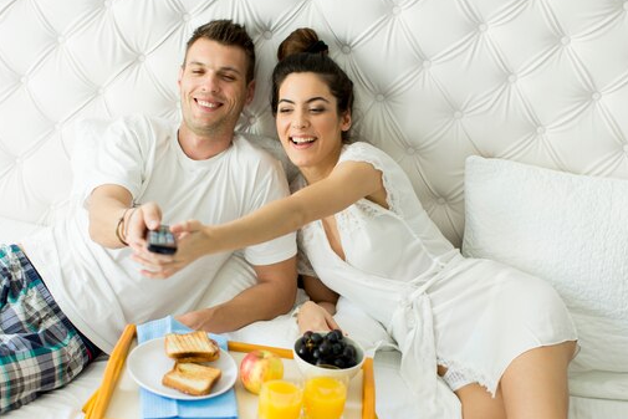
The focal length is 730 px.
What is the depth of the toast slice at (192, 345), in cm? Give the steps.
Endpoints: (164, 349), (219, 349)
Real span ≈ 11.3 cm
Span in the image = 219 - 164 = 55 px
Depth = focal length × real span / span in the image = 730 × 11.3 / 55 = 150.0 cm
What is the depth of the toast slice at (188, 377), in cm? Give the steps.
Endpoints: (164, 374), (215, 385)
Real span ≈ 10.0 cm
Span in the image = √((215 - 164)² + (385 - 374)²) = 52 px
Depth = focal length × real span / span in the image = 730 × 10.0 / 52 = 140.4 cm
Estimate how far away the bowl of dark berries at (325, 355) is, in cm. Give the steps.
Endpoints: (293, 354), (364, 354)
Real span ≈ 14.0 cm
Span in the image = 364 - 293 = 71 px
Depth = focal length × real span / span in the image = 730 × 14.0 / 71 = 143.9 cm
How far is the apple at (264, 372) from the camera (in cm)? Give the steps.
Endpoints: (239, 371), (284, 371)
Real span ≈ 8.9 cm
Span in the image = 284 - 239 = 45 px
Depth = focal length × real span / span in the image = 730 × 8.9 / 45 = 144.4 cm
